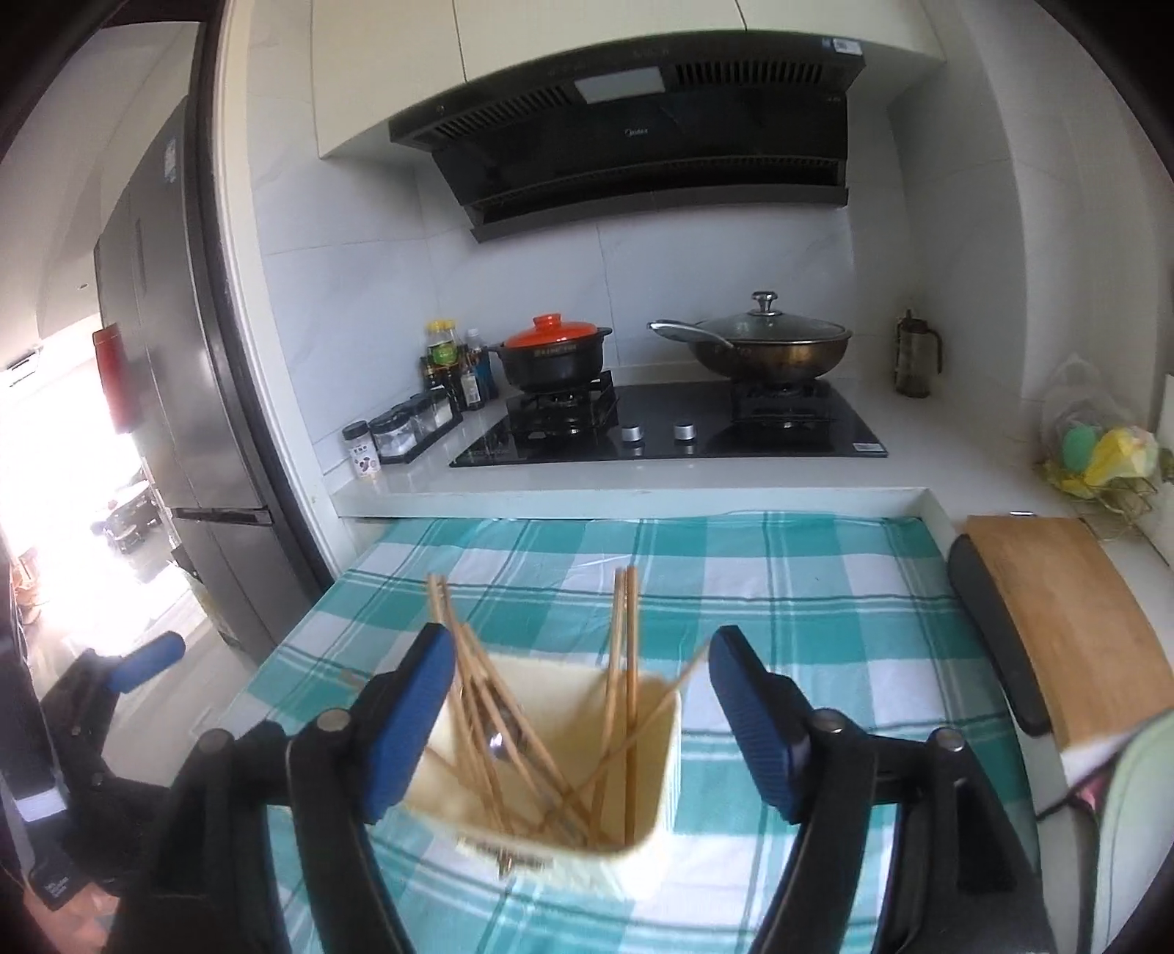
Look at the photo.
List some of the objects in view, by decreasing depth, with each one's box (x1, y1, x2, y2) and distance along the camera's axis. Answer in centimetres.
- spice jar: [426, 387, 453, 429]; 102.2 cm
- spice jar: [403, 393, 437, 440]; 94.4 cm
- black gas stove: [451, 371, 887, 467]; 88.1 cm
- spice jar: [370, 405, 420, 464]; 86.6 cm
- orange and black pot: [490, 313, 612, 393]; 81.3 cm
- spice jar: [342, 420, 381, 477]; 80.4 cm
- french press: [894, 310, 943, 398]; 74.5 cm
- cream plastic container: [402, 654, 681, 899]; 29.7 cm

